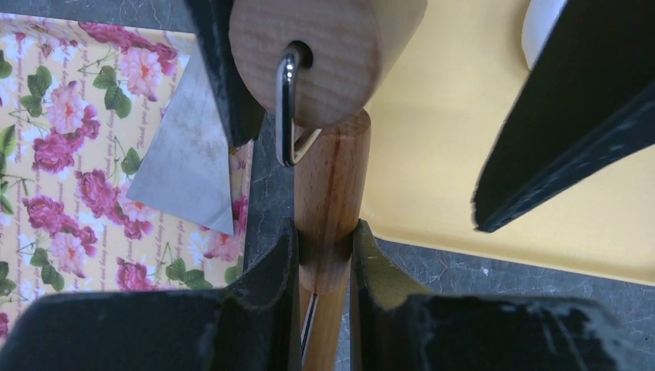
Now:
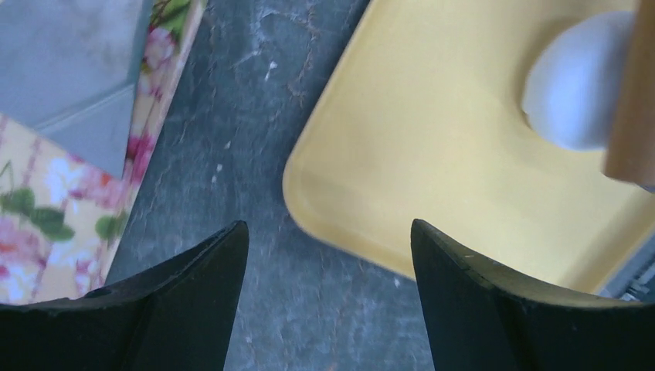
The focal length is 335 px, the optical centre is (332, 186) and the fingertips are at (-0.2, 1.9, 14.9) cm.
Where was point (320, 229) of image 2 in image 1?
[390, 232]
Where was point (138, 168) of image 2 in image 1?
[242, 221]
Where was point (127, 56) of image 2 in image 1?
[219, 146]
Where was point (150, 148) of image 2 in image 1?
[245, 203]
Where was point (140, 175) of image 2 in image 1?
[243, 226]
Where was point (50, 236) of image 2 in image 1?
[198, 289]
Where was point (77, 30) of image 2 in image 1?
[190, 140]
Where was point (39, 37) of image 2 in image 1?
[172, 154]
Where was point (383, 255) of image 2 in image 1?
[457, 243]
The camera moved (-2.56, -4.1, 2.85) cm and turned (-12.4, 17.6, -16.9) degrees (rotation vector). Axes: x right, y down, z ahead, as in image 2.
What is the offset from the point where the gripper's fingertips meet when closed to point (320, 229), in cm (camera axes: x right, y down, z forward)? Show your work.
In image 1: (390, 232)
Lens distortion: small
Corrected for the turn = (390, 232) rotated by (12.4, -17.6, 16.9) degrees = (282, 159)
Disparity in y = 159 - 229 = -70 px
Pixels from centre = 159 - 186 = -27 px
Depth = (focal length * move down - pixels from centre * move ahead) / disparity = (335 * (-4.1) - (-27) * 2.85) / (-70) = (-1373.5 - (-76.95)) / (-70) = -1296.55 / (-70) = 18.5 cm
Right of the camera = (x - centre x) * depth / focal length = (320 - 332) * 18.5 / 335 = -0.7 cm
Down from the camera = (y - centre y) * depth / focal length = (229 - 186) * 18.5 / 335 = 2.4 cm
Offset = (right, down, depth) - fingertips = (-0.7, 2.4, 18.5) - (-0.2, 1.9, 14.9) = (-0.5, 0.5, 3.6) cm
Would closing now pinch that exact spot? no
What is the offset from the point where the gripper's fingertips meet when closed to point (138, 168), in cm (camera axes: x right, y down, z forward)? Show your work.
In image 1: (242, 221)
Lens distortion: small
Corrected for the turn = (242, 221) rotated by (12.4, -17.6, 16.9) degrees = (121, 99)
Disparity in y = 99 - 168 = -69 px
Pixels from centre = 99 - 186 = -87 px
Depth = (focal length * move down - pixels from centre * move ahead) / disparity = (335 * (-4.1) - (-87) * 2.85) / (-69) = (-1373.5 - (-247.95)) / (-69) = -1125.55 / (-69) = 16.3 cm
Right of the camera = (x - centre x) * depth / focal length = (138 - 332) * 16.3 / 335 = -9.4 cm
Down from the camera = (y - centre y) * depth / focal length = (168 - 186) * 16.3 / 335 = -0.9 cm
Offset = (right, down, depth) - fingertips = (-9.4, -0.9, 16.3) - (-0.2, 1.9, 14.9) = (-9.2, -2.8, 1.4) cm
Would closing now pinch that exact spot? no
